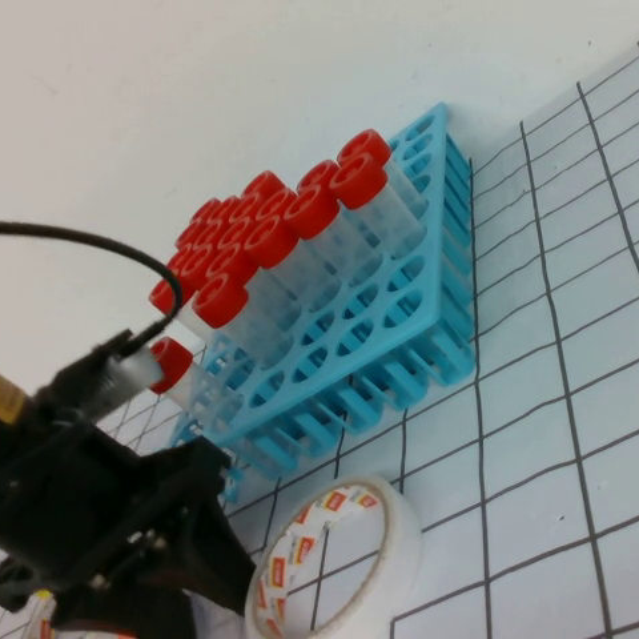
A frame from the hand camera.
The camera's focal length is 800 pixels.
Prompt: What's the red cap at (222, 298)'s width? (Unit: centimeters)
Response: 2.5 centimeters

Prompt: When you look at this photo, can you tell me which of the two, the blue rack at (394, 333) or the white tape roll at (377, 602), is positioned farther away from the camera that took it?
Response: The blue rack

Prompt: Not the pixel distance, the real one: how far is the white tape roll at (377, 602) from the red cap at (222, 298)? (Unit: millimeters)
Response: 172 millimeters

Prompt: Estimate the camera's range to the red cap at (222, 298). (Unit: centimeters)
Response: 40.6 centimeters

